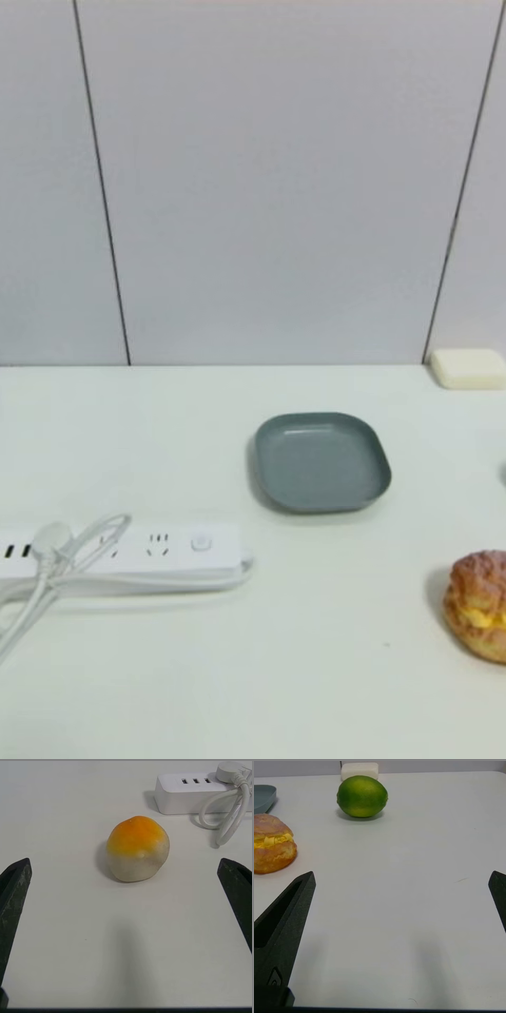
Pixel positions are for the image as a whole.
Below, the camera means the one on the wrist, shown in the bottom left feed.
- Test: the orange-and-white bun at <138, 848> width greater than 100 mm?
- No.
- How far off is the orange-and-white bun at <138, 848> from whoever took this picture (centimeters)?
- 21.2 cm.
